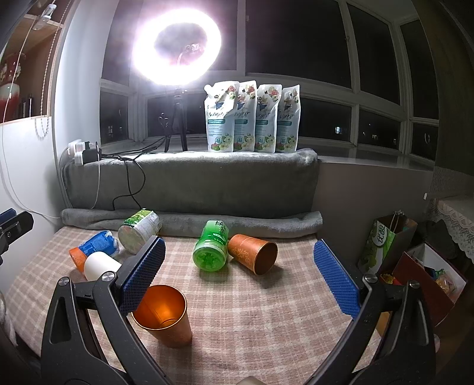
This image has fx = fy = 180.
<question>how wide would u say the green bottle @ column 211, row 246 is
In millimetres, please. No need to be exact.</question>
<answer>61 millimeters.</answer>
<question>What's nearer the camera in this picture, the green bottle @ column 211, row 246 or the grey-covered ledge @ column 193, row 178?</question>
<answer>The green bottle.</answer>
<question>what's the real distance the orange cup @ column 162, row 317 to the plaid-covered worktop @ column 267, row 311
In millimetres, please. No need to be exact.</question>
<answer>163 millimeters.</answer>
